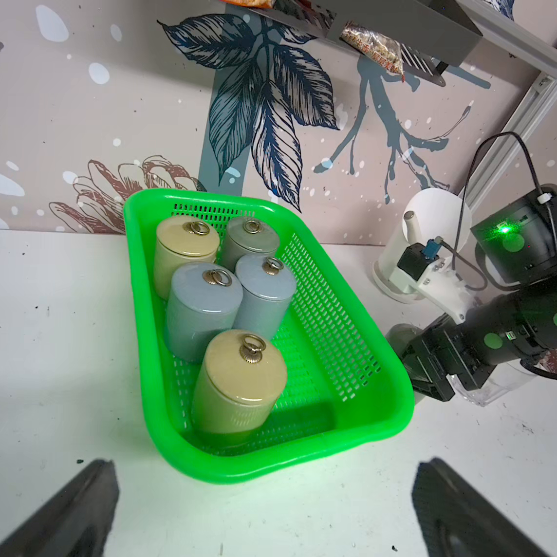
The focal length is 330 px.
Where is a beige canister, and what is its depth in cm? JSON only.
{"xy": [242, 376], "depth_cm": 28.4}
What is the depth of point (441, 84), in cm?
43.1
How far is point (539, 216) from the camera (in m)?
0.272
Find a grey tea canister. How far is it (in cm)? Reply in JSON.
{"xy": [206, 293], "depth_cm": 34.7}
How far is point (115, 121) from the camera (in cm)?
46.6
